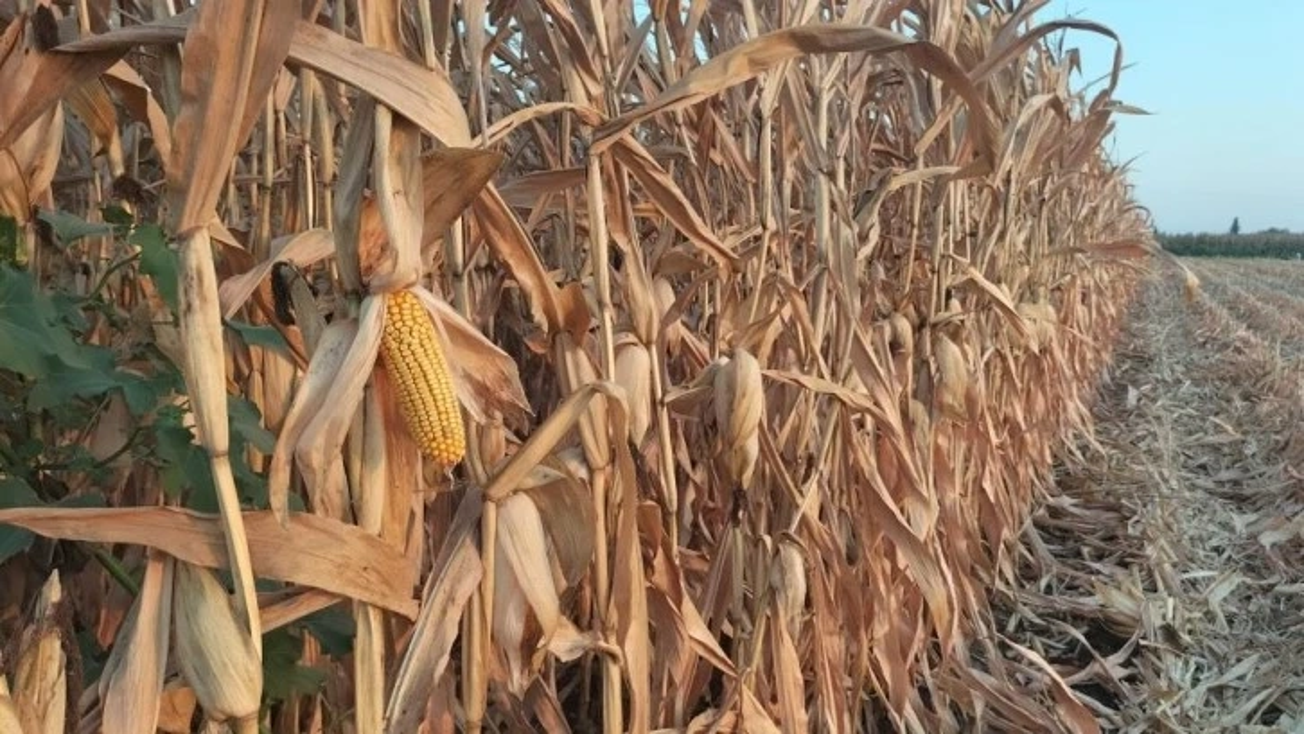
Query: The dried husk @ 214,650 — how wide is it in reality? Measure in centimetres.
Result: Roughly 7.0 cm.
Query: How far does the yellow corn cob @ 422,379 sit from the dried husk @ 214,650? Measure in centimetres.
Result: Roughly 31.3 cm.
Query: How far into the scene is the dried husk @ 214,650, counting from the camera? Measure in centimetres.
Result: Roughly 133.2 cm.
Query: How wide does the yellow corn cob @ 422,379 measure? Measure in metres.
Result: Roughly 0.053 m.
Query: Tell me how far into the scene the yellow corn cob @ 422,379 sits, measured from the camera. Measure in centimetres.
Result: Roughly 137.3 cm.
